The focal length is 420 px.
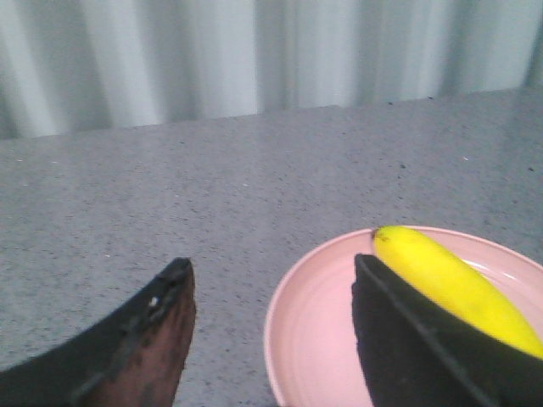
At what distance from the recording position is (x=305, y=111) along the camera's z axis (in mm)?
645

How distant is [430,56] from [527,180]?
0.850 feet

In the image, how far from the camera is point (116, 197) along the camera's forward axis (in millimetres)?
454

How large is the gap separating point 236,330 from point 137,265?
0.12m

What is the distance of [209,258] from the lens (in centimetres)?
36.4

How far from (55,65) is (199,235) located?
1.192 feet

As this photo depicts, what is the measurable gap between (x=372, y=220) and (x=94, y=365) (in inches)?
14.17

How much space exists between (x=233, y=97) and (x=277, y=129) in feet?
0.31

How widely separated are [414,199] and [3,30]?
0.55 metres

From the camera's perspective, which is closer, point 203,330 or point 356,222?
point 203,330

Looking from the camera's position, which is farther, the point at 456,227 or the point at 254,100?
the point at 254,100

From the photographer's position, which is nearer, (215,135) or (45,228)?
(45,228)

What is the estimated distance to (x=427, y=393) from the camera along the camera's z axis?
67 mm

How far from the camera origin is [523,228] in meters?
0.38

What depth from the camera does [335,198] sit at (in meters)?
0.43

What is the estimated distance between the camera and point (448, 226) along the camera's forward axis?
389mm

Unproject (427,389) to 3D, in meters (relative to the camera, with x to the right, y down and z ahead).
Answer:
(0.025, 0.032, 0.067)

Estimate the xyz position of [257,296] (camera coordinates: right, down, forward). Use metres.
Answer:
(-0.011, 0.085, 0.322)

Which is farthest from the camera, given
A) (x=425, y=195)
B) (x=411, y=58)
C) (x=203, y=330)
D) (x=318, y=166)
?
(x=411, y=58)

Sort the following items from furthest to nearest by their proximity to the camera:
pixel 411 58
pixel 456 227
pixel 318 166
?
1. pixel 411 58
2. pixel 318 166
3. pixel 456 227

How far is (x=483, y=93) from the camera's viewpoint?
0.68 meters

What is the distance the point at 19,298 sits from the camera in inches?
13.12

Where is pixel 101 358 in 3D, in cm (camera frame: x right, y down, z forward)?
(-2.6, 2.6, 6.4)
